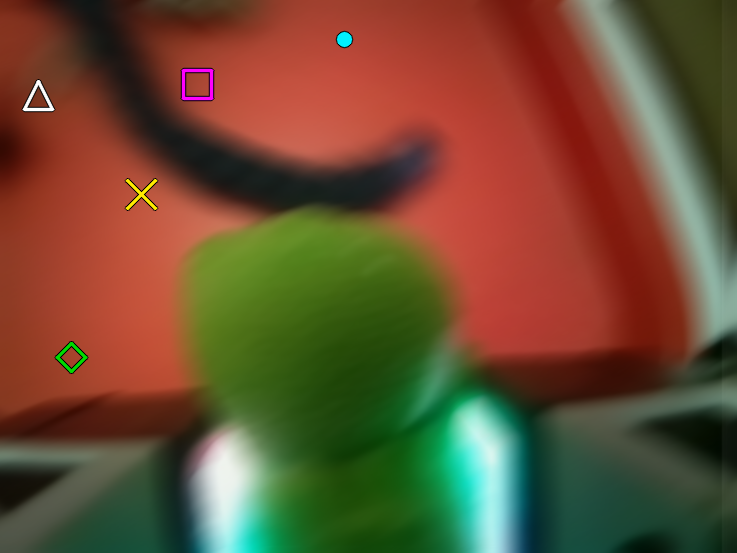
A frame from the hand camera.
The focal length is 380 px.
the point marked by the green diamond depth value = 12 cm
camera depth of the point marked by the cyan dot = 13 cm
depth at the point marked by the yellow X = 12 cm
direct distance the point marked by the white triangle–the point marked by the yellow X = 5 cm
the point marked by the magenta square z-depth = 13 cm
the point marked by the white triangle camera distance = 12 cm
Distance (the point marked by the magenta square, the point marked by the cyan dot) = 5 cm
